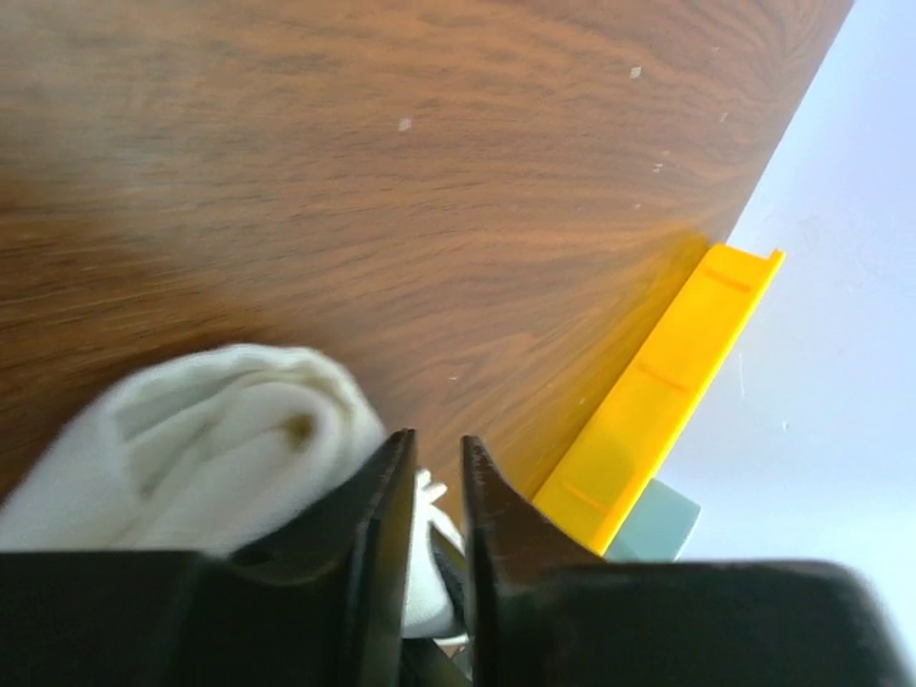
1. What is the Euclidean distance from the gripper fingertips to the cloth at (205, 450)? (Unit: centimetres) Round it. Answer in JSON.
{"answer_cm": 7}
